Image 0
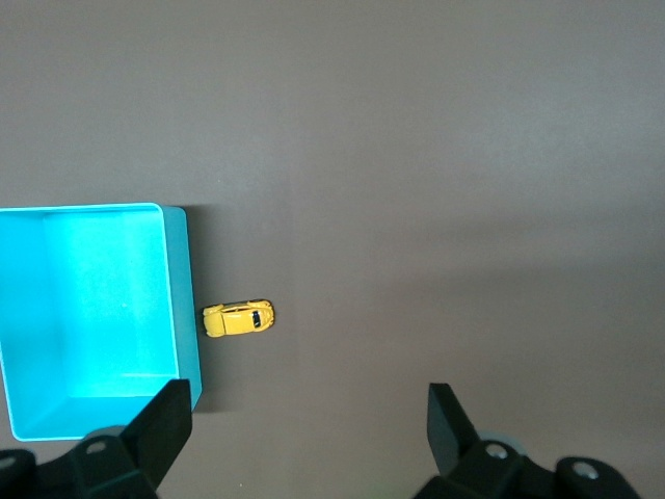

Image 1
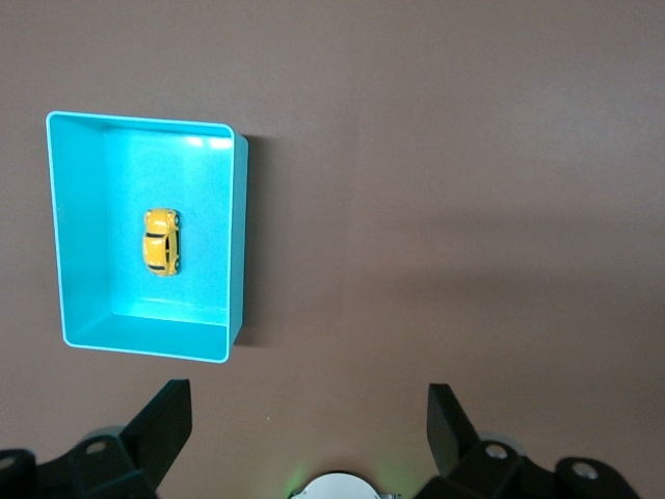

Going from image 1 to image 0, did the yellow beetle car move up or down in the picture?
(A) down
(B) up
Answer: A
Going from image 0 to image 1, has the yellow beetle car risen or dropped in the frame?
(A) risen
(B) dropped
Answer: A
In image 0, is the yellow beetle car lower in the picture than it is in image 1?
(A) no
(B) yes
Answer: B
